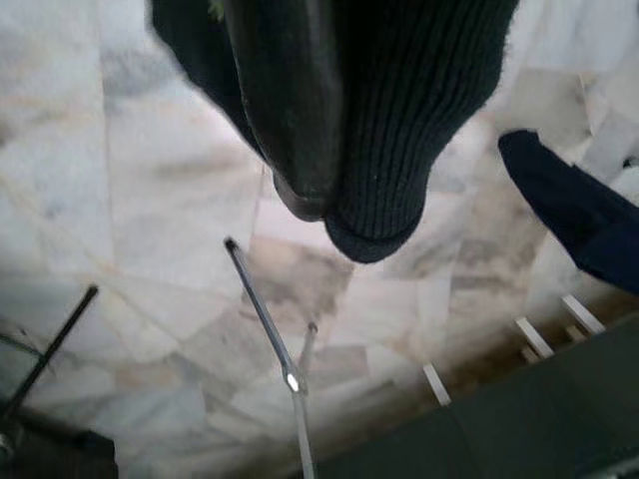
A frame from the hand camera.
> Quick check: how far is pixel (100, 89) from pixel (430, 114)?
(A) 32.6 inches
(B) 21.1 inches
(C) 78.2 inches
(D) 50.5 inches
A
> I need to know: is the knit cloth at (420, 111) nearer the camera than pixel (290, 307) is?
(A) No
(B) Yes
B
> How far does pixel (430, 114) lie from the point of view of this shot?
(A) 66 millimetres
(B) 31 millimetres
A
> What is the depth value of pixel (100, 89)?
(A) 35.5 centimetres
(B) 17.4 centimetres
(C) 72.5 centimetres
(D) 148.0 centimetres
C
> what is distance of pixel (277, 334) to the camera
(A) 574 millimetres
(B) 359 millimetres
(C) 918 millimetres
C
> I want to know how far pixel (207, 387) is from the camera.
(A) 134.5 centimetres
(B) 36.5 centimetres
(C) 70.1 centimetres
A
